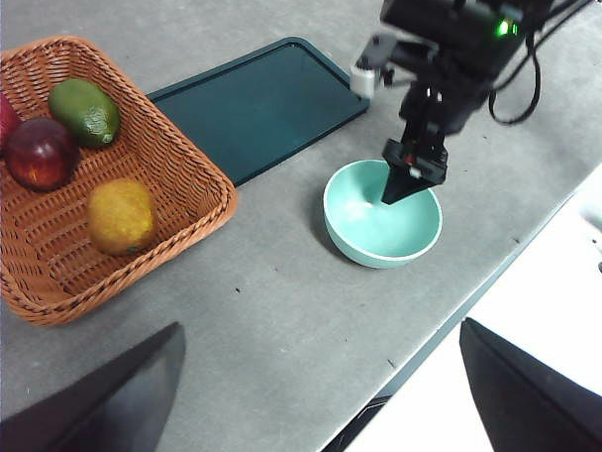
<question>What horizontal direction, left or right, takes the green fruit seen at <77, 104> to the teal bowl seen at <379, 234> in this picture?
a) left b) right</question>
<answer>b)</answer>
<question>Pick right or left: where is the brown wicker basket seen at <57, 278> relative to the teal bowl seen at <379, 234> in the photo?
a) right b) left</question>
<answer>b)</answer>
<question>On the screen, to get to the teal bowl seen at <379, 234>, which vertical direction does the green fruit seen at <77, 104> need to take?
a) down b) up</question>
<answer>a)</answer>
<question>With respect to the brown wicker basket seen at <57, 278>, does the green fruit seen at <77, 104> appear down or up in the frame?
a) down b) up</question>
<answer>b)</answer>
